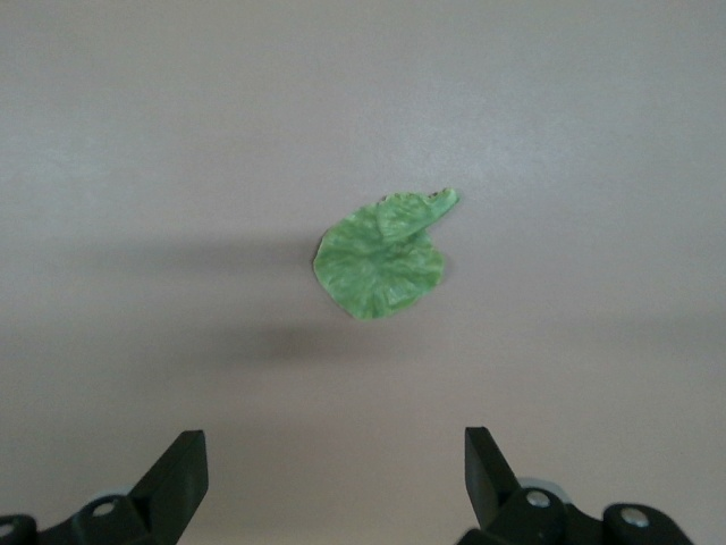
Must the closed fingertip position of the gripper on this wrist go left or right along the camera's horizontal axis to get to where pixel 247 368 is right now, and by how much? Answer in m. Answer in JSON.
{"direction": "left", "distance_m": 0.108}

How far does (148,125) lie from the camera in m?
0.40

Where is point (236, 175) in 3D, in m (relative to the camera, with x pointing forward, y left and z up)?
(0.407, 0.120, 0.092)

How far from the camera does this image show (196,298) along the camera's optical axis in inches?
16.98

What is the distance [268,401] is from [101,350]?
17.9cm

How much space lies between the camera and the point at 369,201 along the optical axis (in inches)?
16.03

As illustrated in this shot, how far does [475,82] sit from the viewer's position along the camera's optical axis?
1.258 ft

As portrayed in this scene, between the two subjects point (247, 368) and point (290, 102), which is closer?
point (290, 102)

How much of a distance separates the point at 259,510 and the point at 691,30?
0.61 metres

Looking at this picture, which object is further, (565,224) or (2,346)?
(2,346)

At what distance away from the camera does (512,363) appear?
0.43 meters

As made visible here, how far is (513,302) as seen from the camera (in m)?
0.42

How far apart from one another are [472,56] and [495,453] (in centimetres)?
35.3

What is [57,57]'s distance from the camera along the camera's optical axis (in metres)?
0.39

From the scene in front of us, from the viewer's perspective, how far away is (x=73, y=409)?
1.506 ft

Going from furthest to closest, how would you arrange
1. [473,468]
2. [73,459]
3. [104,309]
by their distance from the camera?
[73,459] > [104,309] > [473,468]

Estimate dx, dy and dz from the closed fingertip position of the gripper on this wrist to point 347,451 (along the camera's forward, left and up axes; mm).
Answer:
(292, 8, -124)

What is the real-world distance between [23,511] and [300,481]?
31.1 centimetres

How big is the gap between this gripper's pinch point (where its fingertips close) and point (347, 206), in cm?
27.4

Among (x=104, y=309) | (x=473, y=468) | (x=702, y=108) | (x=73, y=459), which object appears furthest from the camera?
(x=73, y=459)

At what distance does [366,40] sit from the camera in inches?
14.99

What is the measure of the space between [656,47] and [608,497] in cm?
43.5

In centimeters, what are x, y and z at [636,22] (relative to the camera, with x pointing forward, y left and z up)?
(36.9, -23.0, 21.4)

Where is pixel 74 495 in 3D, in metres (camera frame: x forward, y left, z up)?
(0.478, 0.320, -0.243)

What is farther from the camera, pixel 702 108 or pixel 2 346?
pixel 2 346

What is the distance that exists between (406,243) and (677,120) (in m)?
0.26

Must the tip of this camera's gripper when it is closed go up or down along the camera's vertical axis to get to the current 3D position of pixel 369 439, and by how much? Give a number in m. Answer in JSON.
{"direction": "down", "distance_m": 0.111}
